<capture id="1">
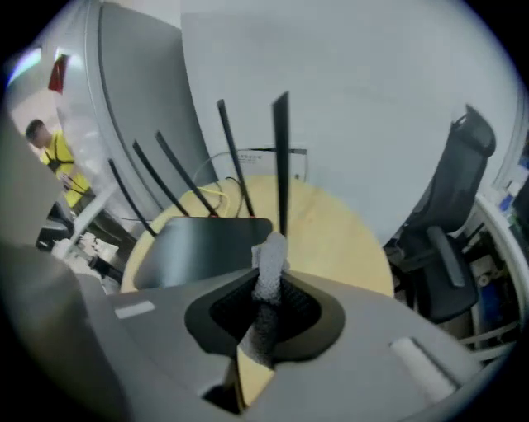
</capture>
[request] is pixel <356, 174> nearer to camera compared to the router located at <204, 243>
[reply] Nope.
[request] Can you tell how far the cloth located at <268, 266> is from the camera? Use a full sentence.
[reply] The cloth located at <268, 266> has a depth from the camera of 0.096m.
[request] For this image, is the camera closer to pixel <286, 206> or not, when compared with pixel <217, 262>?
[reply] Yep.
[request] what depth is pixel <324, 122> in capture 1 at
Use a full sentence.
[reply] From the lens, pixel <324, 122> in capture 1 is about 0.276m away.
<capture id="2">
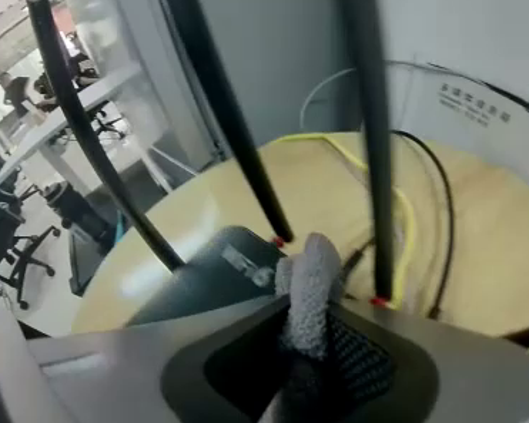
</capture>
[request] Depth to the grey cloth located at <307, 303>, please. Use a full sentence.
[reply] The grey cloth located at <307, 303> is at a depth of 0.094m.
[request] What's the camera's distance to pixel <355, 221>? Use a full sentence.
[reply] The depth of pixel <355, 221> is 0.186m.
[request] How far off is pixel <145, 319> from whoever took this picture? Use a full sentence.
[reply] Relative to the camera, pixel <145, 319> sits at a depth of 0.134m.
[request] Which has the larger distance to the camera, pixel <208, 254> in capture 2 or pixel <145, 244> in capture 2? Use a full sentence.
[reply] Of pixel <208, 254> in capture 2 and pixel <145, 244> in capture 2, the more remote from the camera is pixel <145, 244> in capture 2.
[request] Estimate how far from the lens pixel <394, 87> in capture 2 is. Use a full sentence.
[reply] The estimated depth of pixel <394, 87> in capture 2 from the camera is 0.266m.
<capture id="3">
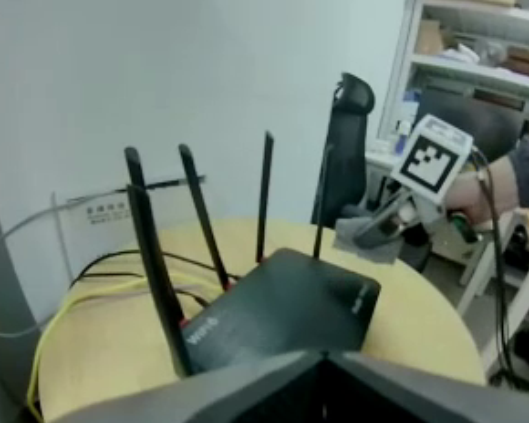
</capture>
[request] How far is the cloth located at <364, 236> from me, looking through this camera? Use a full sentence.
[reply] The cloth located at <364, 236> has a depth from the camera of 0.348m.
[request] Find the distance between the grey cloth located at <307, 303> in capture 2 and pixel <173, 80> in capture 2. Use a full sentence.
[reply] The distance of the grey cloth located at <307, 303> in capture 2 from pixel <173, 80> in capture 2 is about 0.275m.
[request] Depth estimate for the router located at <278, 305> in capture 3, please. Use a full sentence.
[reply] The distance between the lens and the router located at <278, 305> in capture 3 is 0.305m.
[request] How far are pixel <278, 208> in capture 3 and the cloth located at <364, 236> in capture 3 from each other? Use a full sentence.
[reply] Taking depth into account, pixel <278, 208> in capture 3 and the cloth located at <364, 236> in capture 3 are 0.496m apart.
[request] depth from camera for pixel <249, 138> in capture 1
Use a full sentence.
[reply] The camera sees pixel <249, 138> in capture 1 at a depth of 0.381m.
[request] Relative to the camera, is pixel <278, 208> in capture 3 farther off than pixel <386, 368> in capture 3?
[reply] Yep.
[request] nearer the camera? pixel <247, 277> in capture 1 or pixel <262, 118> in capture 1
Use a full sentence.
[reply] Between pixel <247, 277> in capture 1 and pixel <262, 118> in capture 1, the one more in the foreground is pixel <247, 277> in capture 1.
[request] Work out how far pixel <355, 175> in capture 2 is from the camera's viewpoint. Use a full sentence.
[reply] The distance between the lens and pixel <355, 175> in capture 2 is 0.215m.
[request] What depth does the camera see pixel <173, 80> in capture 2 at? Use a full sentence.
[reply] Along the camera's viewing axis, pixel <173, 80> in capture 2 is 0.230m out.
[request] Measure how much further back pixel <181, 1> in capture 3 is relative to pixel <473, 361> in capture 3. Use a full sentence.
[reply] Pixel <181, 1> in capture 3 sits deeper in the scene than pixel <473, 361> in capture 3, by 0.162m.
